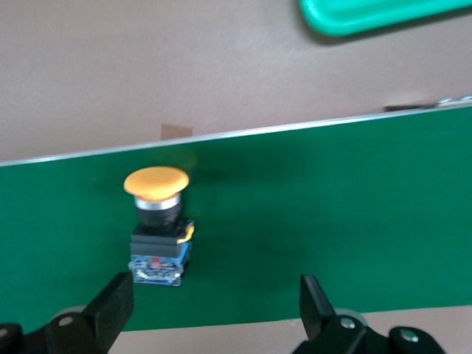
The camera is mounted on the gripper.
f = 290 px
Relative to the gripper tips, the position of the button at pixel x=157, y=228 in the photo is higher.
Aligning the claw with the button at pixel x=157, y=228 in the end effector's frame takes 41 mm left and 24 mm up.
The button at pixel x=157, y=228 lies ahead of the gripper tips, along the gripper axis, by 24 mm.
